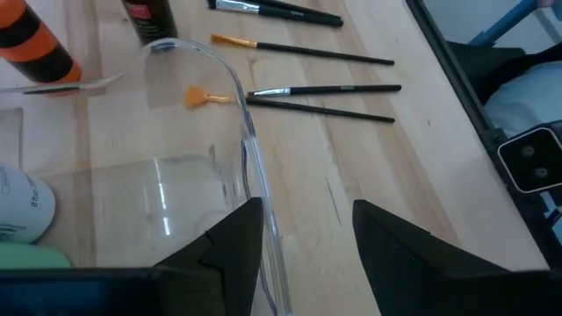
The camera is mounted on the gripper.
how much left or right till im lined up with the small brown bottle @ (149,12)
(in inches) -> From here, 4.4 in left.
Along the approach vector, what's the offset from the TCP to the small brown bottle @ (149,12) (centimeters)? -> About 13.9 cm, forward only.
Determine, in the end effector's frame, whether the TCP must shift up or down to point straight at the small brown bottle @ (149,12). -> You'd move up.
